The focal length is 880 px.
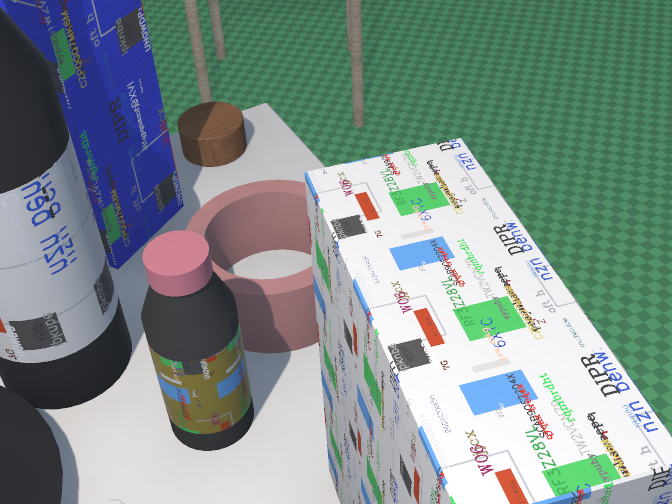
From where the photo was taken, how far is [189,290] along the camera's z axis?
38.8 cm

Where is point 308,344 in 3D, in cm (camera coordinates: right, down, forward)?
(-1.6, 5.3, 50.5)

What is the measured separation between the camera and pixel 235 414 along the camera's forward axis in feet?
1.464

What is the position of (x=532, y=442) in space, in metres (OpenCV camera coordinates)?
(0.050, 0.049, 0.227)

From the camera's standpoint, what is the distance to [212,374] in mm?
417

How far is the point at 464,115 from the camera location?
2.269m

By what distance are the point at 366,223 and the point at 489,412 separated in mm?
83

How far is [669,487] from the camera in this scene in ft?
0.746

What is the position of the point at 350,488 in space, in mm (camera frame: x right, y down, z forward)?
(6, 103, 383)

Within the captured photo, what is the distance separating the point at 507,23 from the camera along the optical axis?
8.541ft

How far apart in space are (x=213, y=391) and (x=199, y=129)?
0.847 feet

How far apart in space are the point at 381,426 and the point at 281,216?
0.282 metres

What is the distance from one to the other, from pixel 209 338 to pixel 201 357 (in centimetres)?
1.2

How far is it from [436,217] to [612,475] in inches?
4.13

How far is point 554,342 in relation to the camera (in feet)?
0.824

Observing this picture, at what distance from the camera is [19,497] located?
1.403 ft

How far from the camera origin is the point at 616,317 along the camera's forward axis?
1.741 meters
